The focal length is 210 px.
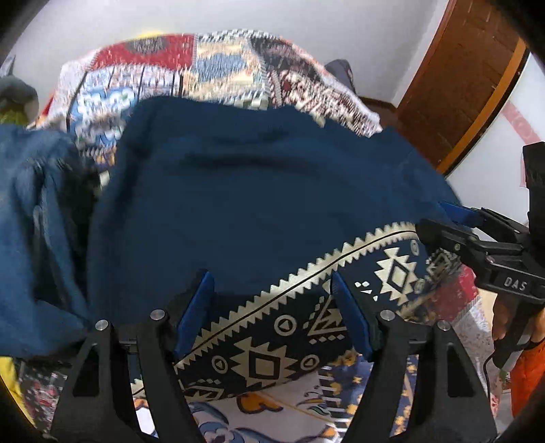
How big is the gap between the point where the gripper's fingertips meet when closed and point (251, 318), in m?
0.03

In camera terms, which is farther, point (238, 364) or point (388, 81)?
point (388, 81)

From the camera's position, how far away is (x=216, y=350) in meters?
0.10

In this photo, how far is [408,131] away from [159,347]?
216.8 cm

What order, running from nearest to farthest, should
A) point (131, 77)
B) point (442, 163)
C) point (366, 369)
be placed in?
1. point (366, 369)
2. point (131, 77)
3. point (442, 163)

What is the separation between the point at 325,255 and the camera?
12.5 cm

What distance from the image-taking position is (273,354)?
10.3cm

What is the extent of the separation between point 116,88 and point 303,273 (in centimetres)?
42.3

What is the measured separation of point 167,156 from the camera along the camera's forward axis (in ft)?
0.47

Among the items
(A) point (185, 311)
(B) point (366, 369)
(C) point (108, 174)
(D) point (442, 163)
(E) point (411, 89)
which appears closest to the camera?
(A) point (185, 311)

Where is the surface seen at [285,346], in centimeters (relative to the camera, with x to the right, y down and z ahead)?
(0.7, 7.3, 10.4)

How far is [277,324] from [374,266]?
0.07 metres

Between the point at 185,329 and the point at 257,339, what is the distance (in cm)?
4.9

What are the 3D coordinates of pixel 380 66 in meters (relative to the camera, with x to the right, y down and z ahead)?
(0.908, -1.284, 1.222)

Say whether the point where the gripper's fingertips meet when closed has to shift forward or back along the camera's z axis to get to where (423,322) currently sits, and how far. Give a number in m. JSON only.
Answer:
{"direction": "forward", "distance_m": 0.022}

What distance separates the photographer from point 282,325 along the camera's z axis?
0.350 ft

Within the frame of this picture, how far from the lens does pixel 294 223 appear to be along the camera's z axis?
0.439 feet

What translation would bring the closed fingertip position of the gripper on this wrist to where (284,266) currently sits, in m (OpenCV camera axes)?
(0.007, -0.007, -0.010)

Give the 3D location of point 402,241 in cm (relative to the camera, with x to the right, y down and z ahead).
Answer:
(9.4, 1.5, 13.0)

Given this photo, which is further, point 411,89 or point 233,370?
point 411,89

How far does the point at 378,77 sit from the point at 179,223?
198.8cm

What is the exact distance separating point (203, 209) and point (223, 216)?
1.5 cm

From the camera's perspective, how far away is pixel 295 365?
0.10 meters

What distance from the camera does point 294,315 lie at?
109mm

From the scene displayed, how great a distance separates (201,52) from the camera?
361 millimetres

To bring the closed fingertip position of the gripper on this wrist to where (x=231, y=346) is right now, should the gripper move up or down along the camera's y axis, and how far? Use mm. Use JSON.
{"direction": "down", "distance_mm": 37}
